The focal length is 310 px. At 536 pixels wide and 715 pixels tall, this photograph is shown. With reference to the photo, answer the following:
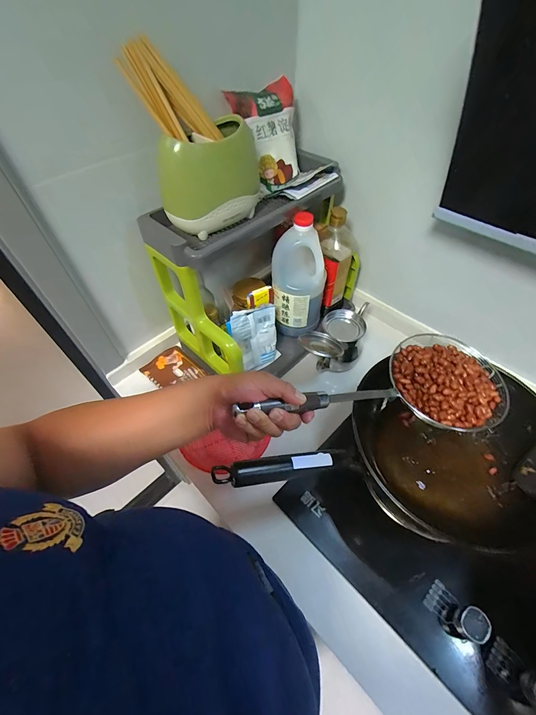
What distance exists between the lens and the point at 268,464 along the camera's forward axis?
39.8 cm

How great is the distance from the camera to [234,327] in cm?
65.4

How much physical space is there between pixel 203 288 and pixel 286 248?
203mm

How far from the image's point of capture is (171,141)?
43.5 cm

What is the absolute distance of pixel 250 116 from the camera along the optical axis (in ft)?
1.818

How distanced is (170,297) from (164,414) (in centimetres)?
34.3

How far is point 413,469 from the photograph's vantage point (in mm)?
526

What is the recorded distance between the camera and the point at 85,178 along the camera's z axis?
538 mm

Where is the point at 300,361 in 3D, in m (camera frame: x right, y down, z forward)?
(0.076, 0.009, 0.737)

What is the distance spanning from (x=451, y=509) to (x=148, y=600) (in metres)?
0.444

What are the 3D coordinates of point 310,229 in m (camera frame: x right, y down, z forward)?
(0.081, -0.246, 0.605)

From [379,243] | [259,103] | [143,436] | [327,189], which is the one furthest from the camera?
[379,243]

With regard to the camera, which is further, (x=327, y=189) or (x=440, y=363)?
(x=327, y=189)

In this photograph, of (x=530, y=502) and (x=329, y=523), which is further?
(x=329, y=523)

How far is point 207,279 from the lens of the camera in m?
0.820

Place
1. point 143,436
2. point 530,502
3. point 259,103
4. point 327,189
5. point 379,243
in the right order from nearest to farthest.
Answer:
point 143,436, point 530,502, point 259,103, point 327,189, point 379,243

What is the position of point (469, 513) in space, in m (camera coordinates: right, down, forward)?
(0.307, 0.238, 0.480)

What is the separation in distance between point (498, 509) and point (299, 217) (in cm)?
58.6

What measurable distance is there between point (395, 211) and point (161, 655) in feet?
2.813

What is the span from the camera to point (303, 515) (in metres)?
0.553

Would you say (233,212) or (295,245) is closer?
(233,212)

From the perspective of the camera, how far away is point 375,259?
83.3 centimetres

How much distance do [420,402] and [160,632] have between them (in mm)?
408
